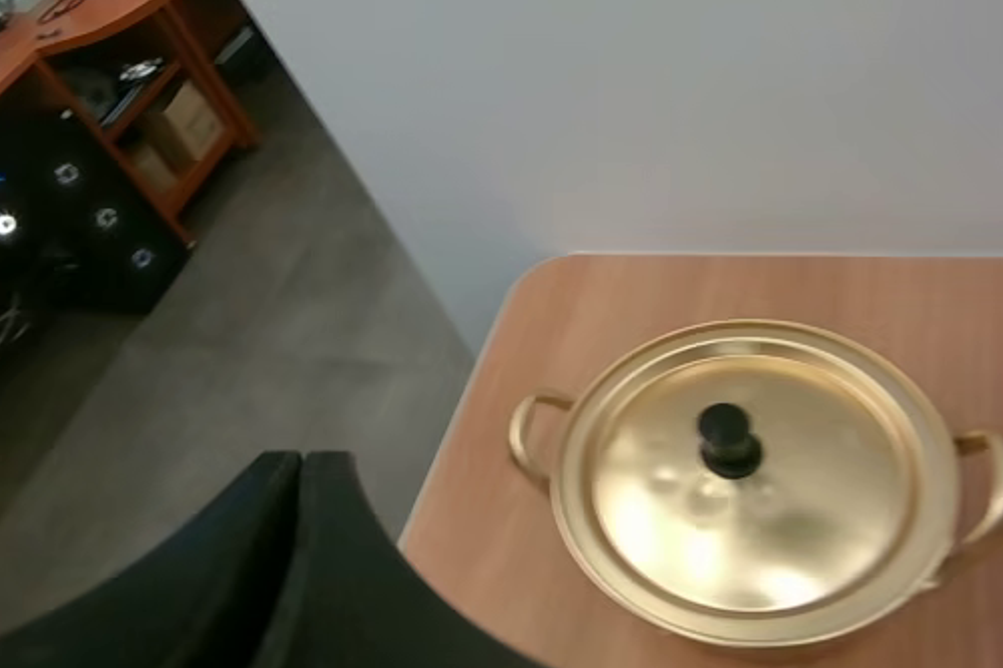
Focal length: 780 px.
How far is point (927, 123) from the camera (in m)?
0.405
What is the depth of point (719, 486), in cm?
35.1
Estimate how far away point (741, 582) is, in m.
0.322
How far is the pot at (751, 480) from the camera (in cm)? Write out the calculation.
Real size ≈ 16.7 cm
Edge pixels: (578, 562), (933, 407)
Size in the image = √((933 − 578)² + (562 − 407)²) = 387 px
Distance = focal length × real size / size in the image = 780 × 16.7 / 387 = 33.7 cm
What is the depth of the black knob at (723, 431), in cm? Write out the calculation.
Real size ≈ 3.5 cm
Edge pixels: (712, 405), (741, 475)
Size in the image = √((741 − 712)² + (475 − 405)²) = 76 px
Distance = focal length × real size / size in the image = 780 × 3.5 / 76 = 35.9 cm
